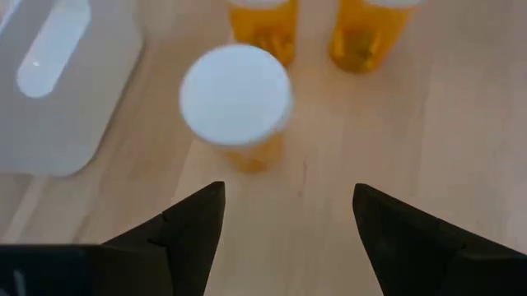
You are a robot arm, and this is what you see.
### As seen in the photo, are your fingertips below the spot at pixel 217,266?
no

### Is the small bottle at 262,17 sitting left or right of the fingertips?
left

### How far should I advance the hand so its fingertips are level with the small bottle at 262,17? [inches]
2.0 inches

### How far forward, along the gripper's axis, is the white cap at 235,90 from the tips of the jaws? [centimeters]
1.5 centimeters

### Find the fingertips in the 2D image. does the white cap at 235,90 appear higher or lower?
higher

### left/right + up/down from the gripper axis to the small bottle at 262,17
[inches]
left by 0.5 inches, up by 2.9 inches

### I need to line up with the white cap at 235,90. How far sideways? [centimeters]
left by 2.3 centimeters

